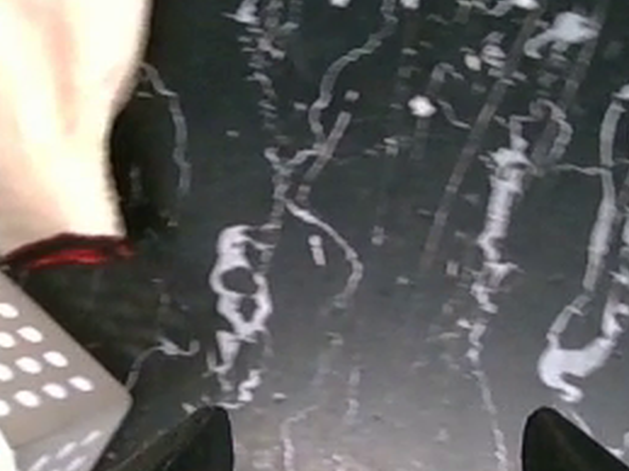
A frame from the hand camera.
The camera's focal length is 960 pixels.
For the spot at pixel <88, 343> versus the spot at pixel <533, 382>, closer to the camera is the spot at pixel <533, 382>.
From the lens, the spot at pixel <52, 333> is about 39.2 centimetres away.
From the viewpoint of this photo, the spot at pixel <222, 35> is 36.4 centimetres away.
